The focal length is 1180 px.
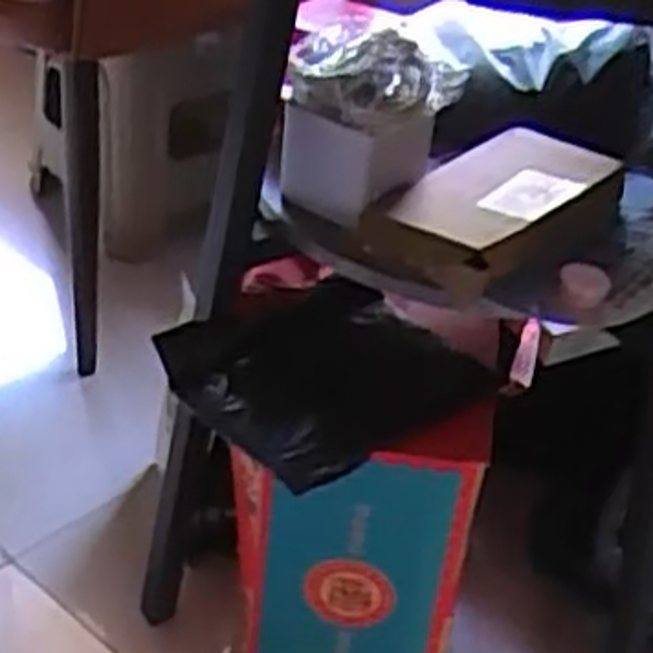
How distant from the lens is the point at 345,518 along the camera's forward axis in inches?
34.77

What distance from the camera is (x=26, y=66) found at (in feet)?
5.47

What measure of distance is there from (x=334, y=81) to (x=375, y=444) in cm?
25.6

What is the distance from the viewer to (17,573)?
3.642ft

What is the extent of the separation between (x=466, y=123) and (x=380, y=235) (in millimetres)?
131

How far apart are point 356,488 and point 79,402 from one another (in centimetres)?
57.5

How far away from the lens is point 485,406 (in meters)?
0.83

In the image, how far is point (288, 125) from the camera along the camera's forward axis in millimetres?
869

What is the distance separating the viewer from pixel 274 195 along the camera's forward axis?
2.894 feet

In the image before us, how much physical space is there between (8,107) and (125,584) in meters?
0.84

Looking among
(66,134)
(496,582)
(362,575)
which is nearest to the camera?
(362,575)

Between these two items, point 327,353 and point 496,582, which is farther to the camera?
point 496,582

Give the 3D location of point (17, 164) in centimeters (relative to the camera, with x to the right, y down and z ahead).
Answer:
(-43.4, -22.8, 167.0)

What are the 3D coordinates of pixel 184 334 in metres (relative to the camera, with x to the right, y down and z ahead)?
(-0.105, 0.006, 0.873)

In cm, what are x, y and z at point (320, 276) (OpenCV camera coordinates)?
(-0.6, -4.3, 102.5)

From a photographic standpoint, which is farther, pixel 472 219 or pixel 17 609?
pixel 17 609

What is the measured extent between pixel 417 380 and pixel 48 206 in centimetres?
92.4

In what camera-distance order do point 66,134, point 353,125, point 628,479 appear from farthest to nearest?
point 66,134
point 628,479
point 353,125

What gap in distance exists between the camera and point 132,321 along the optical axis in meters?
1.43

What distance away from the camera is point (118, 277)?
4.989ft

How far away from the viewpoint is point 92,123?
5.203 ft

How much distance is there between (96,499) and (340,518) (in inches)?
15.16
